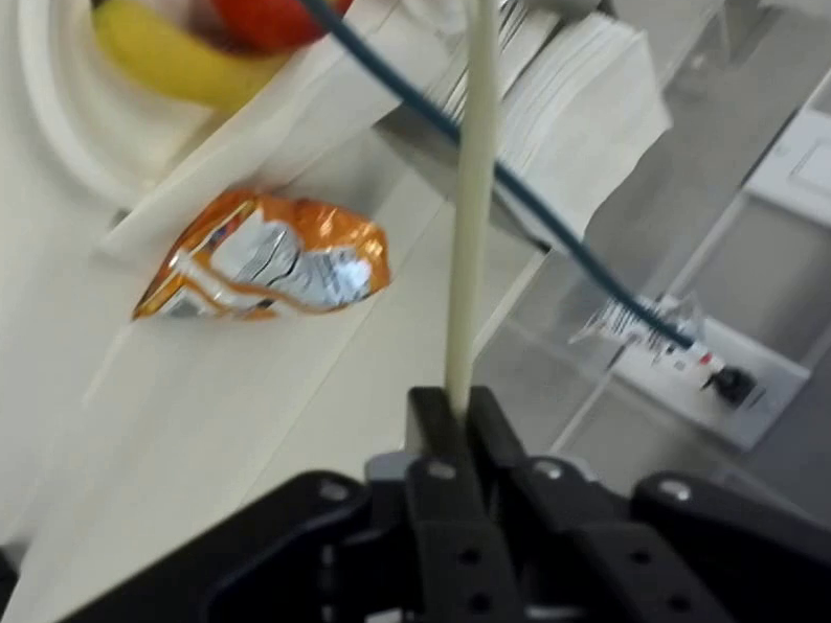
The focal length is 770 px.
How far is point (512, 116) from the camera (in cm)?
50.1
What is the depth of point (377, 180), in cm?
60.7
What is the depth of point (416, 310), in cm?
72.4
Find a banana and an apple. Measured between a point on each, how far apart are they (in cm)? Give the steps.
Banana: pixel (192, 71), depth ≈ 39.5 cm
Apple: pixel (266, 19), depth ≈ 38.3 cm
Difference in the image plane ≈ 4.4 cm
Depth difference = 39.5 - 38.3 = 1.2 cm
Distance = √(difference in the image plane² + depth difference²) = √(4.4² + 1.2²) = 4.6 cm
